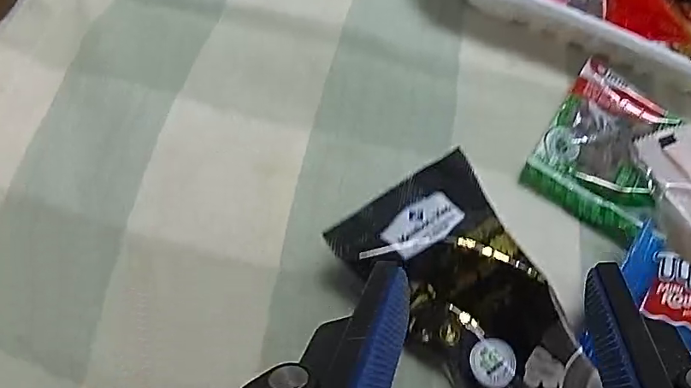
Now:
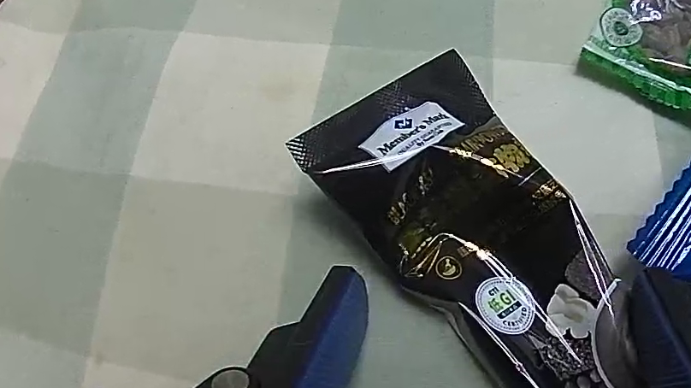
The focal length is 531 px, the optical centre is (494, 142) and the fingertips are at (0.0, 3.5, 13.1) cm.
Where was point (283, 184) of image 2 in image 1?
[266, 256]
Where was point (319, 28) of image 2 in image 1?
[302, 114]
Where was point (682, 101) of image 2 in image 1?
[605, 216]
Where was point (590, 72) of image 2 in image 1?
[530, 183]
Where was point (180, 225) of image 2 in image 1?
[173, 281]
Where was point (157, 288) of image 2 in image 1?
[151, 334]
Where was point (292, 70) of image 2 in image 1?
[276, 152]
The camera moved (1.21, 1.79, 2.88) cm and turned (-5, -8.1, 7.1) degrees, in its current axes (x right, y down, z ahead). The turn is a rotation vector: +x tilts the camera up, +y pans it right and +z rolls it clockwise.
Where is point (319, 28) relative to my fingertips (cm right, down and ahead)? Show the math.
Same point in image 1: (302, 114)
Lens distortion: too large to triangulate
Depth by eye ≈ 16.3 cm
Right of the camera ≈ -5.7 cm
Down from the camera ≈ -3.7 cm
Offset = (right, down, depth) - fingertips = (-5.7, -3.7, 16.3) - (0.0, 3.5, 13.1) = (-5.7, -7.2, 3.2) cm
Is that point where the fingertips would close? no
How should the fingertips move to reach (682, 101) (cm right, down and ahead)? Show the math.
Same point in image 1: (605, 216)
Lens distortion: too large to triangulate
Depth by eye ≈ 16.7 cm
Right of the camera ≈ 6.2 cm
Down from the camera ≈ -1.3 cm
Offset = (right, down, depth) - fingertips = (6.2, -1.3, 16.7) - (0.0, 3.5, 13.1) = (6.2, -4.8, 3.6) cm
Is that point where the fingertips would close? no
